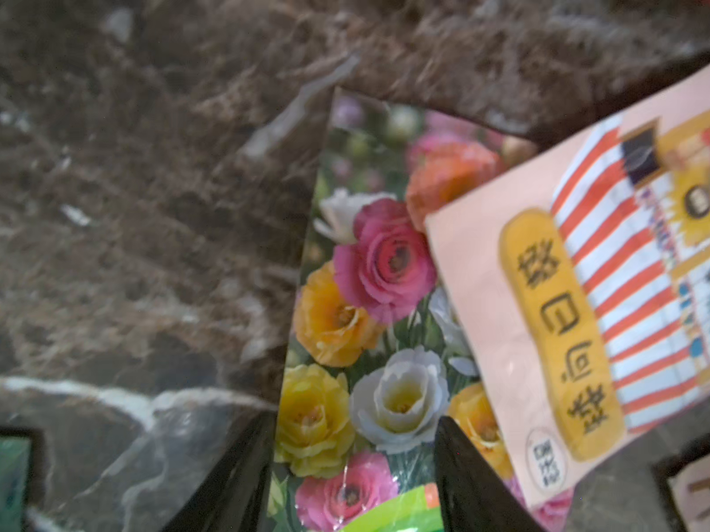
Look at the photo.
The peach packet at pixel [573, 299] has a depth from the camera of 9.8 centimetres.
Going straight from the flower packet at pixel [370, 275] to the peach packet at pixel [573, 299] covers 6.7 centimetres.
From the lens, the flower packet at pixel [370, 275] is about 9.2 centimetres away.
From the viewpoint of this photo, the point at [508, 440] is 10.3 centimetres away.
